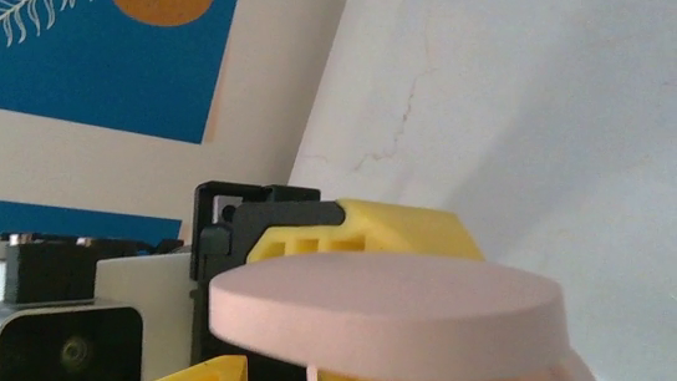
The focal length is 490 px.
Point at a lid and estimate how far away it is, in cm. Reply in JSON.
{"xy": [410, 319], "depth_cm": 5.6}
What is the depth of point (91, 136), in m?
0.65
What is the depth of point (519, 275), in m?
0.07
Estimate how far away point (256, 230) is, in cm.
13.6
